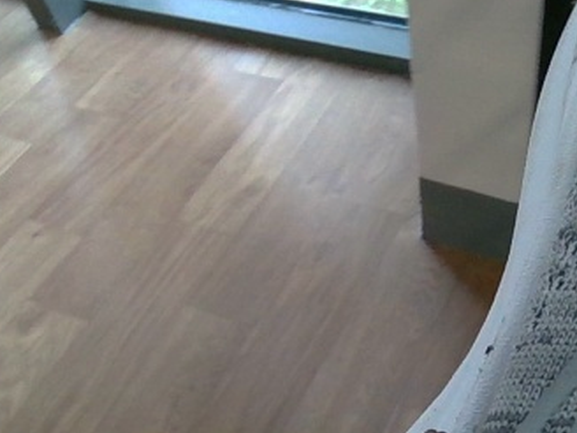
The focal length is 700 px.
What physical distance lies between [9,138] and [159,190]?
31.0 cm

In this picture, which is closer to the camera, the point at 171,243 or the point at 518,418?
the point at 518,418

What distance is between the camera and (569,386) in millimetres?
76

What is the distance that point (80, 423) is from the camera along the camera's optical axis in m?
0.796

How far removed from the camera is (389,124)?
103.8 cm

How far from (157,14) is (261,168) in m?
0.515

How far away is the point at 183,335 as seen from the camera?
846mm

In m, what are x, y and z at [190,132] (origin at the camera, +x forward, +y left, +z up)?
(1.117, 0.143, 0.123)

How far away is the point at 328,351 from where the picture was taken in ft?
2.555

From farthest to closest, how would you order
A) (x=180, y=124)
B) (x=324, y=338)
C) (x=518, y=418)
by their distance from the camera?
(x=180, y=124) > (x=324, y=338) > (x=518, y=418)

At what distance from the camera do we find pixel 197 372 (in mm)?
803

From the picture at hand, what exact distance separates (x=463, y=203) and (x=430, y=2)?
267mm

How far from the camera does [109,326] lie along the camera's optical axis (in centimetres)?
88.6

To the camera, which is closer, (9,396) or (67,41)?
(9,396)

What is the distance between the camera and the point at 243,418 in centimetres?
74.4

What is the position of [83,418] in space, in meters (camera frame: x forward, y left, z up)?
(0.799, 0.226, -0.225)

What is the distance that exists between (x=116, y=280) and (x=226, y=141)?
27.5 centimetres

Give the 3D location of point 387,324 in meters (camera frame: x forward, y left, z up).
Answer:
(0.784, -0.113, -0.122)

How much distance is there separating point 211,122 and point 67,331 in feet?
1.296

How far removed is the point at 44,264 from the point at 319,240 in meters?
0.372

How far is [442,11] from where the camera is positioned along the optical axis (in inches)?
25.83

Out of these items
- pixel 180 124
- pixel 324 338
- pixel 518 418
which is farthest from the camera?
pixel 180 124

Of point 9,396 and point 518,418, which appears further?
point 9,396
